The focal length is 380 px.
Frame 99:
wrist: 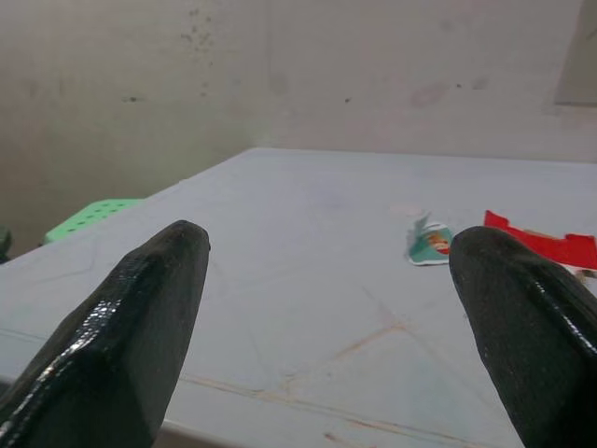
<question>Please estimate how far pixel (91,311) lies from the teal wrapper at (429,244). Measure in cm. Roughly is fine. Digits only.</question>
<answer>40</answer>
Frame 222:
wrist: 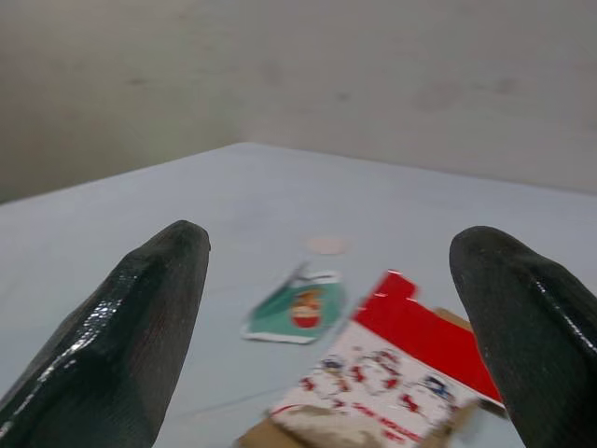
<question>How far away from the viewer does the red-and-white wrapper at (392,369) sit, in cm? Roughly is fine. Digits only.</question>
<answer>24</answer>
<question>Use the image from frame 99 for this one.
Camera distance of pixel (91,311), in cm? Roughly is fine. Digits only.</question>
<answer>6</answer>
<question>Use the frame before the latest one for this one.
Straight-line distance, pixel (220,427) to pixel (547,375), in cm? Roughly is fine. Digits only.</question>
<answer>19</answer>
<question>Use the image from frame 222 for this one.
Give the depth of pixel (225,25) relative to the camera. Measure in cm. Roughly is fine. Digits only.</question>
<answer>85</answer>
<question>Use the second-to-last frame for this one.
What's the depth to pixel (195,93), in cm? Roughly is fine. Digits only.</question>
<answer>98</answer>
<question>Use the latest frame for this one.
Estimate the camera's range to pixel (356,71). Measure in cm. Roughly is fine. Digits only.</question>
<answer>82</answer>
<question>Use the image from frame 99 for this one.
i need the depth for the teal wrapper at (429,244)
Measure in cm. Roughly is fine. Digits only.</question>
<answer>42</answer>
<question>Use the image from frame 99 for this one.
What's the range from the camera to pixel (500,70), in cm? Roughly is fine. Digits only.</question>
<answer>87</answer>
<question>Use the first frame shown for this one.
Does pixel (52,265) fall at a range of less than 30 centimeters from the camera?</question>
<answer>no</answer>
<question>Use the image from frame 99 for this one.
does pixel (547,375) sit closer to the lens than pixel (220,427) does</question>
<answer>yes</answer>
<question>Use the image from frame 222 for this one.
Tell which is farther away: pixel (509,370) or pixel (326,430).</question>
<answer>pixel (326,430)</answer>
